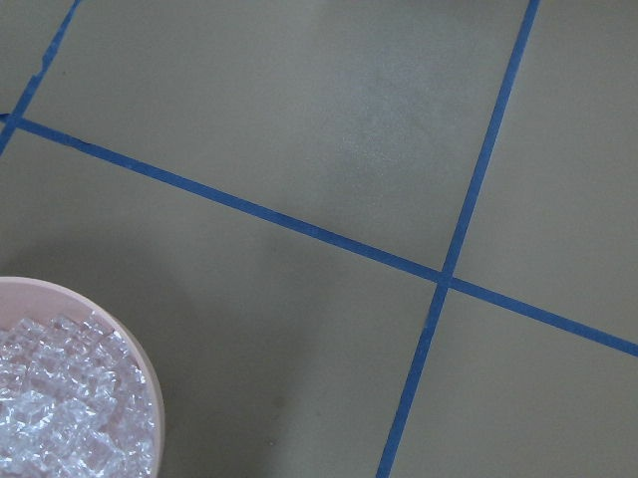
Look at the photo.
depth reading for the point at (540, 173)	16.3 inches
more remote of the ice seen at (60, 413) and the point at (237, 108)	the point at (237, 108)
camera-nearest of the point at (164, 71) and the point at (103, 426)	the point at (103, 426)
the point at (305, 293) camera range	15.2 inches
3D dist the ice seen at (60, 413) to the point at (103, 426)	1.2 inches
the point at (540, 173) ↔ the point at (187, 23) distance	13.8 inches
the point at (499, 378) z distance from camera	14.9 inches
camera-to-point at (187, 23) distance	16.9 inches
